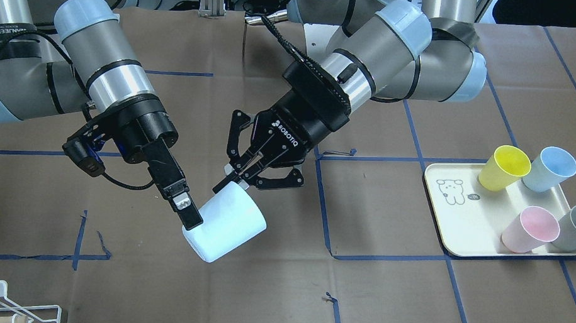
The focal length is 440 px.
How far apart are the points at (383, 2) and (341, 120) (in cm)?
59.4
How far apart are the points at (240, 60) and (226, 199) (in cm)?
68.8
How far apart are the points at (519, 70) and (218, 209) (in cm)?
105.0
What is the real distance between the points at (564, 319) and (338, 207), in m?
0.47
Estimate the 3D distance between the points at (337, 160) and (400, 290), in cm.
31.0
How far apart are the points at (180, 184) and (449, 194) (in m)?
0.70
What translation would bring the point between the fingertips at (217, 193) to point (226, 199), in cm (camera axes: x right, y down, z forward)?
1.3, 0.7, -2.8
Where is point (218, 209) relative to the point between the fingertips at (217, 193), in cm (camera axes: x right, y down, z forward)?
0.3, 1.9, -3.3
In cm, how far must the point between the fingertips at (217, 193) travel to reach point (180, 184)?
8.9
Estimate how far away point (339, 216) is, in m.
0.91
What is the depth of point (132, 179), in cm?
93.6
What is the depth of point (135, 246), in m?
0.86
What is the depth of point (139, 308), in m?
0.80
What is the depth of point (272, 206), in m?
0.92
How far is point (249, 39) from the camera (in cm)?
114.2
